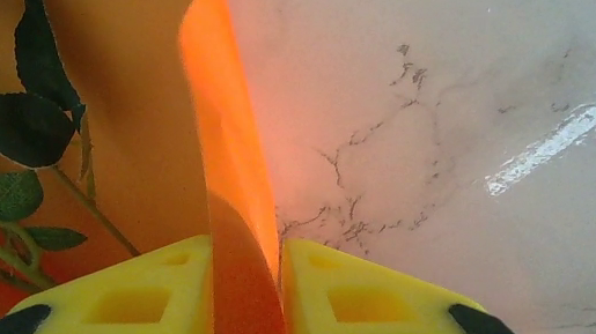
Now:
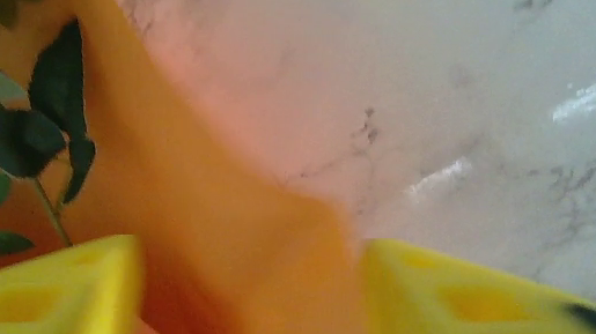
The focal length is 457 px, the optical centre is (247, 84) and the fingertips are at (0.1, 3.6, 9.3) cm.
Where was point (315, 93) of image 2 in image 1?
[330, 44]
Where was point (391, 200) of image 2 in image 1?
[472, 152]
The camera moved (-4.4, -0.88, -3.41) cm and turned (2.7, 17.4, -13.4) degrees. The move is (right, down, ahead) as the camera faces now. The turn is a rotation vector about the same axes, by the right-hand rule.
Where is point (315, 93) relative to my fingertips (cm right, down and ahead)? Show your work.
In image 1: (330, 44)
Lens distortion: small
Corrected for the turn = (330, 44) rotated by (-2.7, -17.4, 13.4) degrees = (196, 70)
Parallax in x = 196 - 315 = -119 px
Pixels from centre = 196 - 247 = -51 px
Depth = (focal length × move right - pixels from centre × move ahead) / parallax = (457 × (-4.4) - (-51) × (-3.41)) / (-119) = (-2010.8 - 173.91) / (-119) = -2184.71 / (-119) = 18.4 cm
Right of the camera = (x - centre x) × depth / focal length = (315 - 247) × 18.4 / 457 = 2.7 cm
Down from the camera = (y - centre y) × depth / focal length = (93 - 84) × 18.4 / 457 = 0.4 cm
Offset = (right, down, depth) - fingertips = (2.7, 0.4, 18.4) - (0.1, 3.6, 9.3) = (2.6, -3.2, 9.1) cm
If I closed now, would that point be between the fingertips? no
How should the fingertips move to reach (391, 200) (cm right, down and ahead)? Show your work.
In image 1: (472, 152)
Lens distortion: small
Corrected for the turn = (472, 152) rotated by (-2.7, -17.4, 13.4) degrees = (298, 198)
Parallax in x = 298 - 391 = -93 px
Pixels from centre = 298 - 247 = 51 px
Depth = (focal length × move right - pixels from centre × move ahead) / parallax = (457 × (-4.4) - 51 × (-3.41)) / (-93) = (-2010.8 - (-173.91)) / (-93) = -1836.89 / (-93) = 19.8 cm
Right of the camera = (x - centre x) × depth / focal length = (391 - 247) × 19.8 / 457 = 6.2 cm
Down from the camera = (y - centre y) × depth / focal length = (200 - 84) × 19.8 / 457 = 5.0 cm
Offset = (right, down, depth) - fingertips = (6.2, 5.0, 19.8) - (0.1, 3.6, 9.3) = (6.1, 1.4, 10.5) cm
If I closed now, would that point be between the fingertips? no
